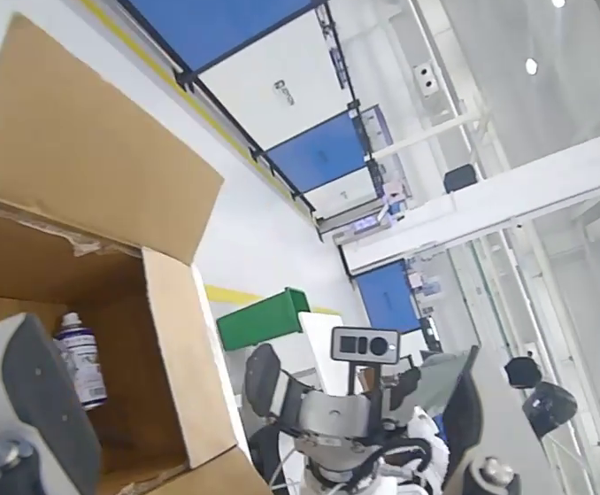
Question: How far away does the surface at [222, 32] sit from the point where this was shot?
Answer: 292.9 cm

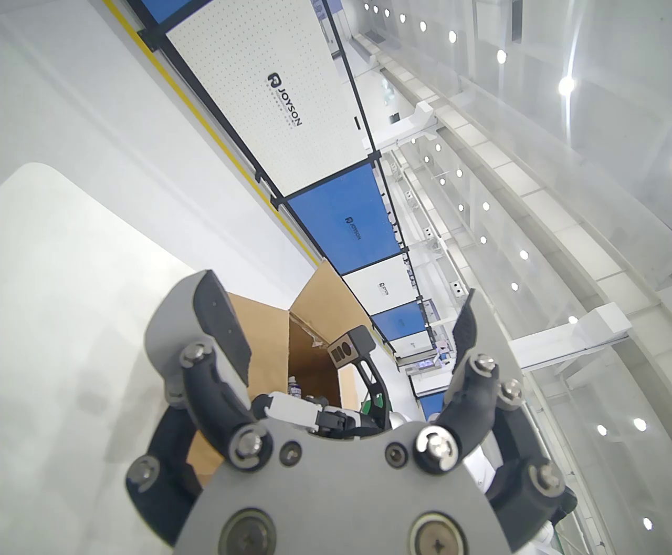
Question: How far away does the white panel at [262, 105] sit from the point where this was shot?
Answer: 195.7 cm

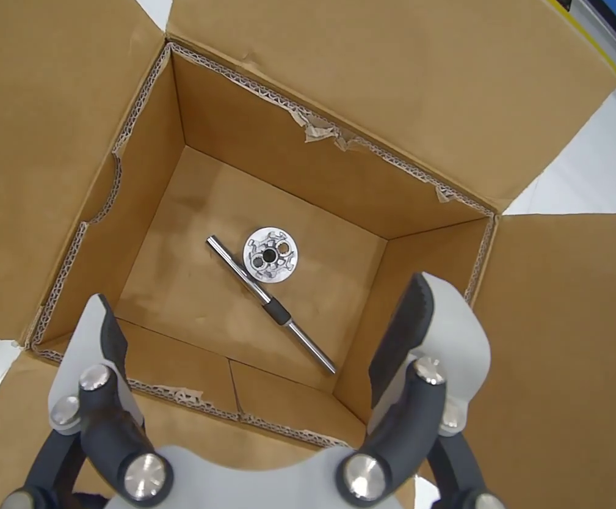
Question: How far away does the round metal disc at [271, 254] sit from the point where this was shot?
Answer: 31.6 cm

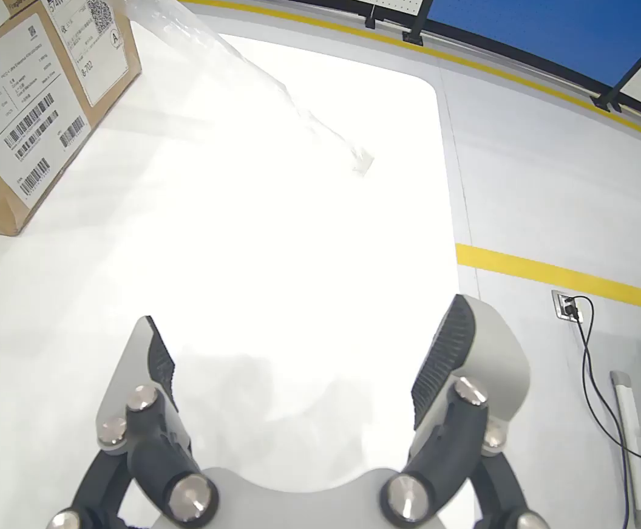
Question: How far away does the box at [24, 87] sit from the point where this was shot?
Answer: 18.6 cm

